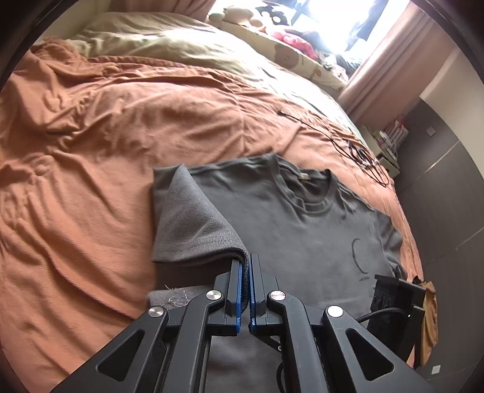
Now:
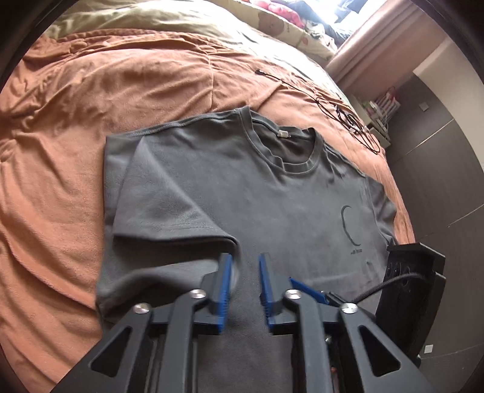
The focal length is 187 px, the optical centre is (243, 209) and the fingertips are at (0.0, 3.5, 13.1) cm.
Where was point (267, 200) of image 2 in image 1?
[291, 237]
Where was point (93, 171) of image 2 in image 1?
[142, 203]
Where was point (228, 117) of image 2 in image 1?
[259, 162]
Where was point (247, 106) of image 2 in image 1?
[274, 152]
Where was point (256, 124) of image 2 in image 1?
[282, 169]
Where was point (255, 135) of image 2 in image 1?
[281, 179]
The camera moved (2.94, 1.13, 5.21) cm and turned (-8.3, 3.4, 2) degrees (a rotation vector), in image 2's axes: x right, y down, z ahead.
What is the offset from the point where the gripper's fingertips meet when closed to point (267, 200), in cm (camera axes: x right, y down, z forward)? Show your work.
Match in image 1: (291, 237)
Lens distortion: too large to triangulate
Depth ≈ 26.4 cm
Right of the camera = (x - centre x) · depth / focal length = (267 - 243) · 26.4 / 187 = 3.4 cm
Down from the camera = (y - centre y) · depth / focal length = (200 - 209) · 26.4 / 187 = -1.3 cm
Offset = (right, down, depth) - fingertips = (3.4, -1.3, 26.4) - (0.0, 3.5, 13.1) = (3.4, -4.8, 13.3) cm
Would closing now pinch that exact spot? no
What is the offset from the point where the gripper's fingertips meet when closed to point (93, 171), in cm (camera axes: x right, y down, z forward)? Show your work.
Match in image 1: (142, 203)
Lens distortion: too large to triangulate
Depth ≈ 17.6 cm
Right of the camera ≈ -19.0 cm
Down from the camera ≈ -4.8 cm
Offset = (right, down, depth) - fingertips = (-19.0, -4.8, 17.6) - (0.0, 3.5, 13.1) = (-19.0, -8.3, 4.5) cm
Would closing now pinch that exact spot? no
